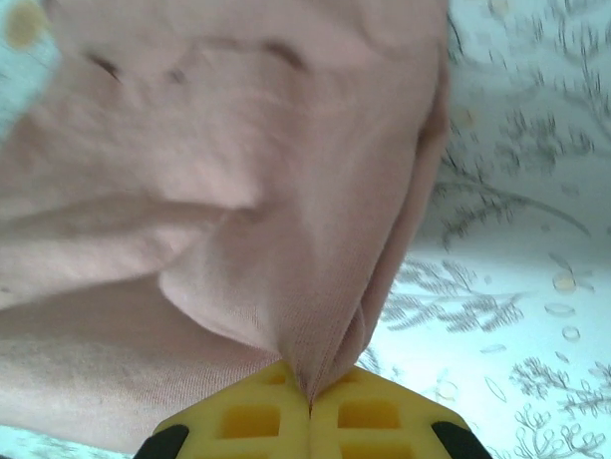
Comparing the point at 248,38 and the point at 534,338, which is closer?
the point at 534,338

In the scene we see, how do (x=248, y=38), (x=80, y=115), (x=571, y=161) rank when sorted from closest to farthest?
(x=571, y=161) → (x=248, y=38) → (x=80, y=115)

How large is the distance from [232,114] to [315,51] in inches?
2.16

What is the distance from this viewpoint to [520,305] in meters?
0.179

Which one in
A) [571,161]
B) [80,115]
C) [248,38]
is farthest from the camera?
[80,115]

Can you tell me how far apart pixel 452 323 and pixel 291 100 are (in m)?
0.139

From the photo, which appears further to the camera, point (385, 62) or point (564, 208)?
point (385, 62)

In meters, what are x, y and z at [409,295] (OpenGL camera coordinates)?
(0.052, -0.033, -0.194)

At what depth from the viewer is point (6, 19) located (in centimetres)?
29.0

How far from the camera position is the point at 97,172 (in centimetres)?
24.0

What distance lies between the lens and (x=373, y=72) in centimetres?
19.6

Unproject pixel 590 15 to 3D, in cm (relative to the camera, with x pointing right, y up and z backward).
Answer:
(12.6, 9.5, -17.2)

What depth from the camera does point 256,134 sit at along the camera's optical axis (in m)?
0.203

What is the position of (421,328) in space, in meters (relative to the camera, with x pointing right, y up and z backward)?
(0.057, -0.049, -0.192)

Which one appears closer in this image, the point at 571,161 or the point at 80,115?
the point at 571,161

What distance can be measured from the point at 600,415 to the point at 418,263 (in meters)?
0.100

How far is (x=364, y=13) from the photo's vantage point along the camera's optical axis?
19.8 cm

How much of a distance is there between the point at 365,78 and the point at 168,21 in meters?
0.128

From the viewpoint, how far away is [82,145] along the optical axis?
0.247m

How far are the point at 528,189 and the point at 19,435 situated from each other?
36.6 cm

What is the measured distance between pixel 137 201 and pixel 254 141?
81mm

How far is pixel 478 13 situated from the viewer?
186mm

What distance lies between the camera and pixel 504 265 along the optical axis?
18.1cm
